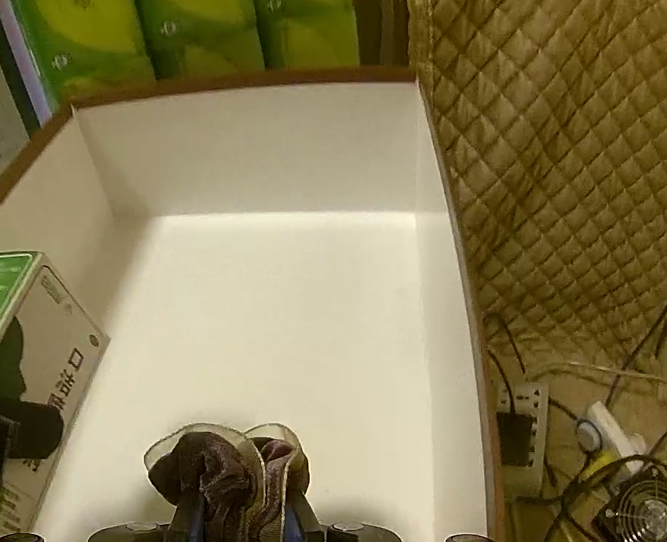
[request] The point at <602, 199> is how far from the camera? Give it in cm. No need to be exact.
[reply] 58
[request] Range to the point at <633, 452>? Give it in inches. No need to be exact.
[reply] 22
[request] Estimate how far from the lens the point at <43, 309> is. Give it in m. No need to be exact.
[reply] 0.17
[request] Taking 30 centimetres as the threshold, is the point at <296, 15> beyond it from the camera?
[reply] Yes
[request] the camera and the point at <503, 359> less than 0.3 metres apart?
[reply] No
